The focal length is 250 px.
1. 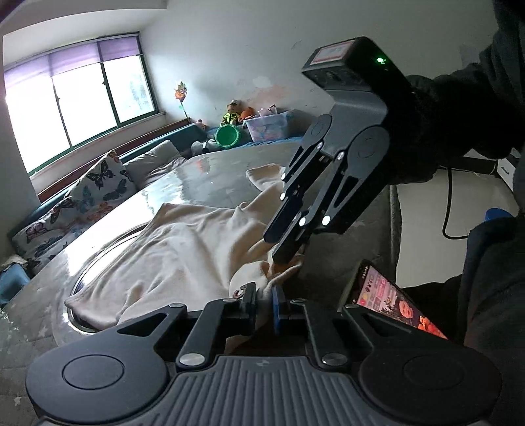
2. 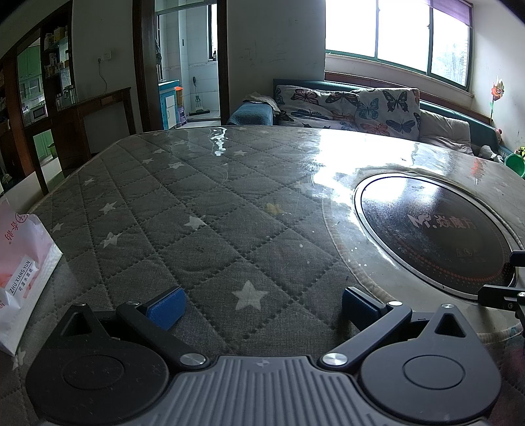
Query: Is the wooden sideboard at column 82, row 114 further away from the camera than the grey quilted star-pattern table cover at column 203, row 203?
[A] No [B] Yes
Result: [B]
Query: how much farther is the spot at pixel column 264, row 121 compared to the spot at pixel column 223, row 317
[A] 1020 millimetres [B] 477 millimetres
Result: [A]
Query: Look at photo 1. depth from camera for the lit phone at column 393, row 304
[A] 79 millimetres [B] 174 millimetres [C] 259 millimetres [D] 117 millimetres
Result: [B]
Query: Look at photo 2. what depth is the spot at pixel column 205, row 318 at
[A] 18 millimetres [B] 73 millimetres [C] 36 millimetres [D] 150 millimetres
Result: [D]
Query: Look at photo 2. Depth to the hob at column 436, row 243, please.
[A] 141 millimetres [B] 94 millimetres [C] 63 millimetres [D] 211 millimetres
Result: [D]
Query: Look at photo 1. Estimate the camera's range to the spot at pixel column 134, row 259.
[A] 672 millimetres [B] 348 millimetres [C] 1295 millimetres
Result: [B]
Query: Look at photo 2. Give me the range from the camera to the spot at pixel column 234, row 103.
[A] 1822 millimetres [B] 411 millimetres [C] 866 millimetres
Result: [A]
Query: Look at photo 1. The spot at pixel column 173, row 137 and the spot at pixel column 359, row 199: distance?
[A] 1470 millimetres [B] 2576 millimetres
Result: [B]
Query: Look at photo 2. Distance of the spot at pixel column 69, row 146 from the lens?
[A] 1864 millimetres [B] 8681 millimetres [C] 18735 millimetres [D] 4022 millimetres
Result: [A]
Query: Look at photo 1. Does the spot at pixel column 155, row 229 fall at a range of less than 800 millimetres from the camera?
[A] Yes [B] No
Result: [A]
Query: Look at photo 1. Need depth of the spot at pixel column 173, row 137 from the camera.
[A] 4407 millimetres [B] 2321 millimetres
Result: [B]
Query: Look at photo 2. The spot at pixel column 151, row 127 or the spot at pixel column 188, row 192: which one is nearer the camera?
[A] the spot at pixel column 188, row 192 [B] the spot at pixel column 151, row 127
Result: [A]
